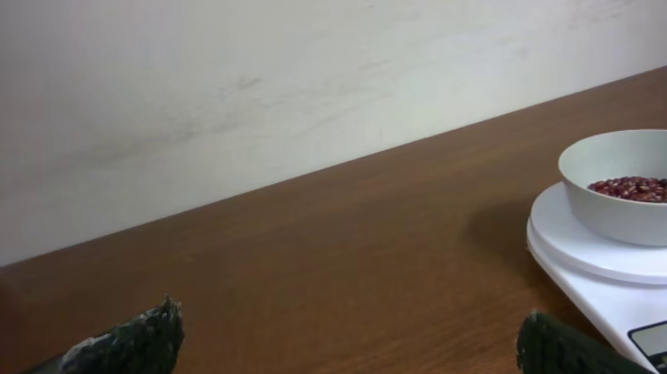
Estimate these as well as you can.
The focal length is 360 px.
**Question:** In the approach direction, what's the distance between the fingertips and the scale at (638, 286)?
A. 92 millimetres B. 183 millimetres C. 130 millimetres D. 257 millimetres
**Answer:** C.

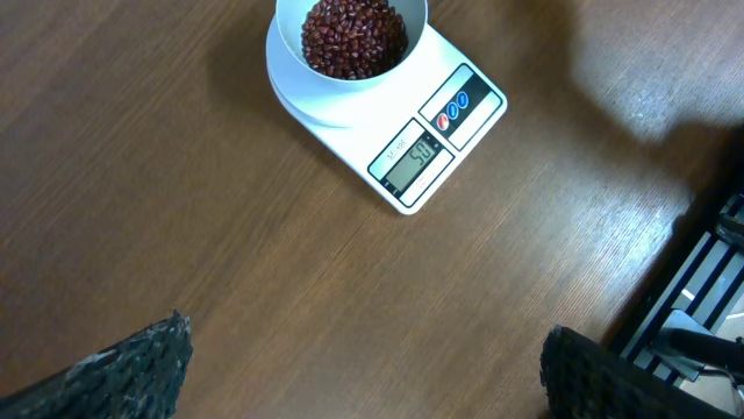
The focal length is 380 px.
**Question:** In the approach direction, what's the distance between the fingertips and the scale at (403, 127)?
A. 281 millimetres B. 95 millimetres C. 163 millimetres D. 55 millimetres
**Answer:** A.

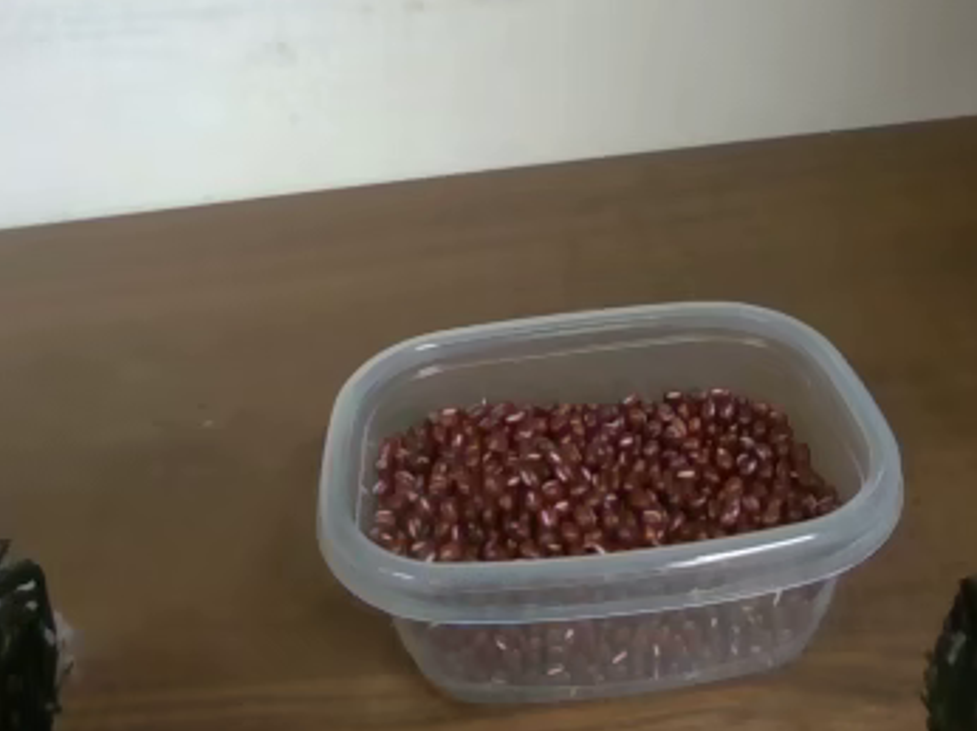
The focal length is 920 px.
**Question:** In the approach direction, what's the distance between the fingertips and the bowl at (673, 616)?
A. 112 millimetres B. 161 millimetres C. 334 millimetres D. 232 millimetres
**Answer:** A.

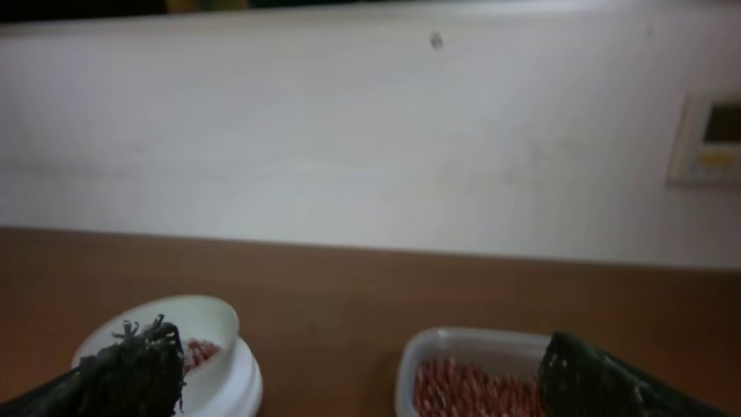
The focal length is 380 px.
**Question:** In the approach direction, what's the distance between the fingertips and the round white bowl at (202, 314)?
A. 214 millimetres B. 1009 millimetres C. 358 millimetres D. 601 millimetres
**Answer:** A.

